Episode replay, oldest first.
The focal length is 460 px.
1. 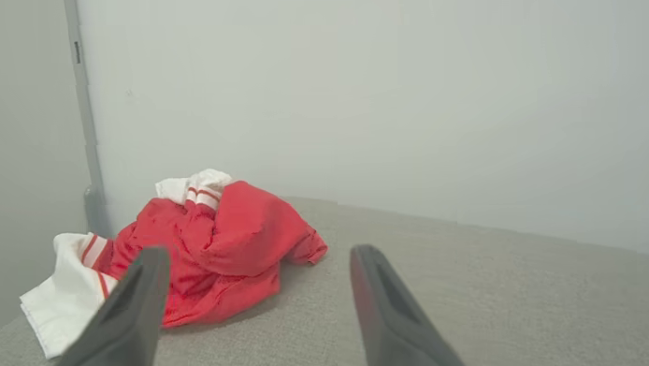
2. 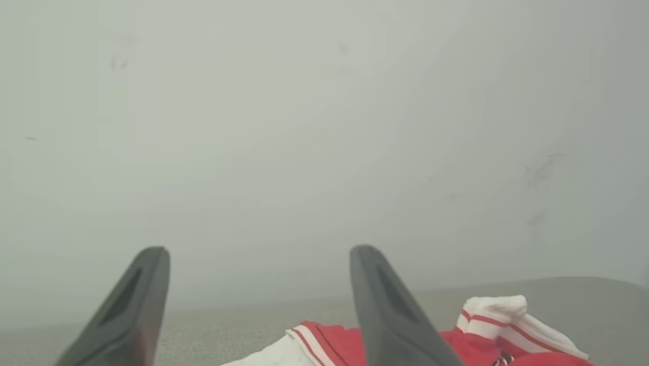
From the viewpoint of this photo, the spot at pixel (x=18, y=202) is 54.5 centimetres away.
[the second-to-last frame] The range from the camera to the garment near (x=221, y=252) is 31.9 centimetres.
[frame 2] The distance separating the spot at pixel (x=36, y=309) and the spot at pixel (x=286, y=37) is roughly 51.1 centimetres.
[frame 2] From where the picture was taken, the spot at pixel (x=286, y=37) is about 63.5 centimetres away.
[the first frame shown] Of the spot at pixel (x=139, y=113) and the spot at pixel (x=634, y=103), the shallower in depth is the spot at pixel (x=634, y=103).
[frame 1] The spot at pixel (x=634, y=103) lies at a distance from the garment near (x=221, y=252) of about 60.6 centimetres.
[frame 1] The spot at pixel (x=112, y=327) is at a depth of 7.4 centimetres.
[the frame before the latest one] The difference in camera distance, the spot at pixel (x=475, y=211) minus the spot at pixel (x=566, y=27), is 10.3 centimetres.
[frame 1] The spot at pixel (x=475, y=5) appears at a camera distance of 66.3 centimetres.
